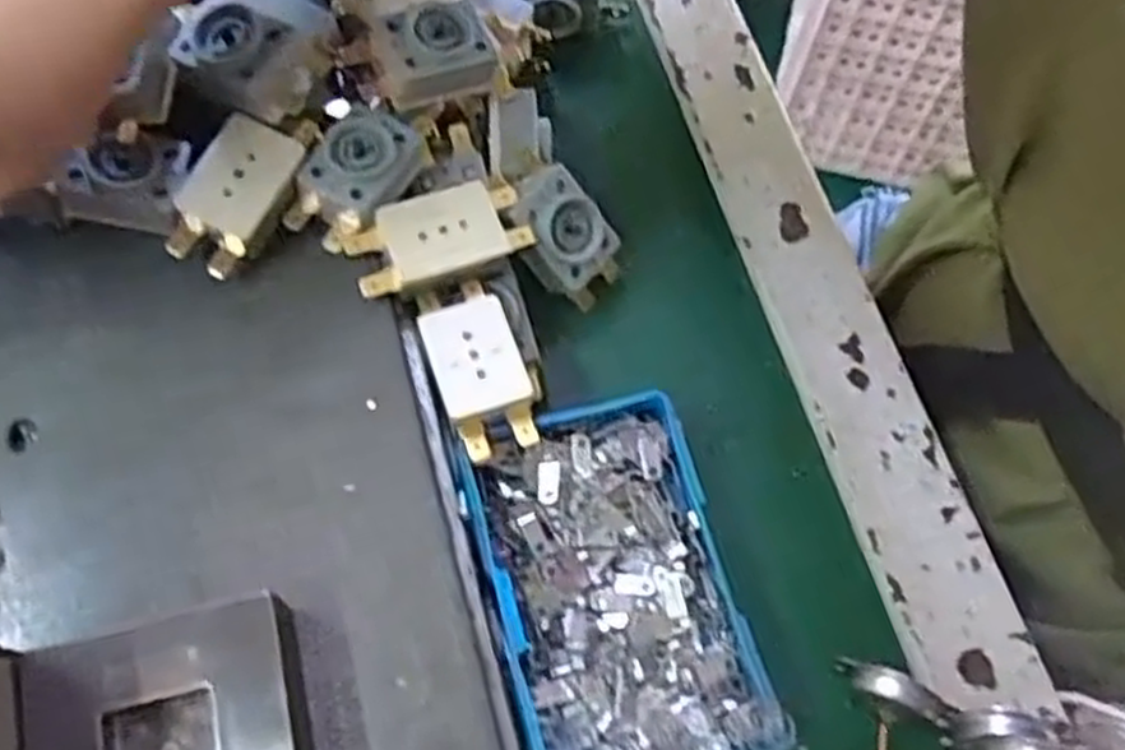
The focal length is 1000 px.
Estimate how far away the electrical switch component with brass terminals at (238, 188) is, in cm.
32.2
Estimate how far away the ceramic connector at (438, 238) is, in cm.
32.6
